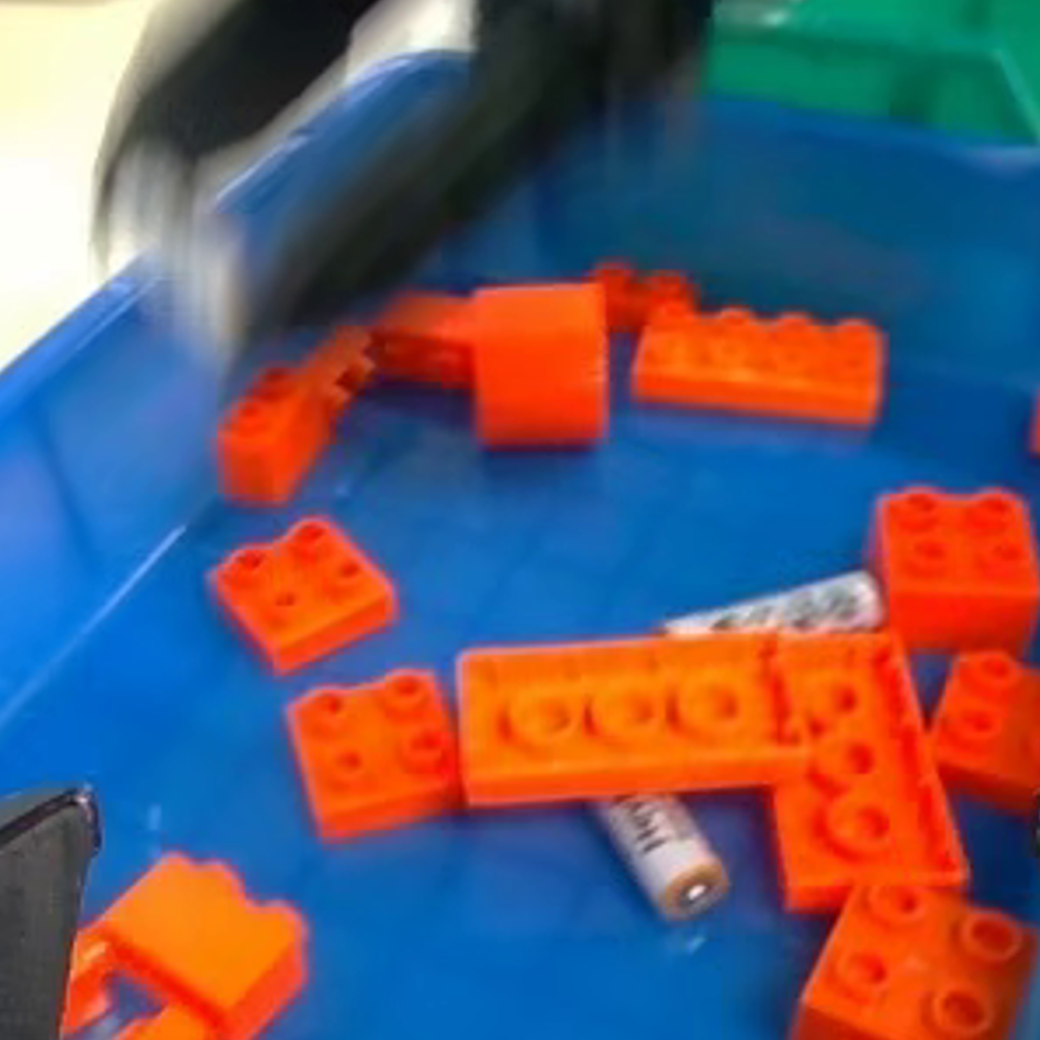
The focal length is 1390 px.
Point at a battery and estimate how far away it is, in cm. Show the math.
Location: (677, 873)
Opposite edges: (629, 797), (703, 907)
Span in pixels = √((703 − 629)² + (907 − 797)²) = 133 px
Physical span ≈ 2.3 cm
Distance from the camera = focal length × physical span ÷ span in pixels = 1390 × 2.3 ÷ 133 = 24.0 cm
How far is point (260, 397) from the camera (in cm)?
32.8
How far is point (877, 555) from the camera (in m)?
0.284
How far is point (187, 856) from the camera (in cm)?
25.3
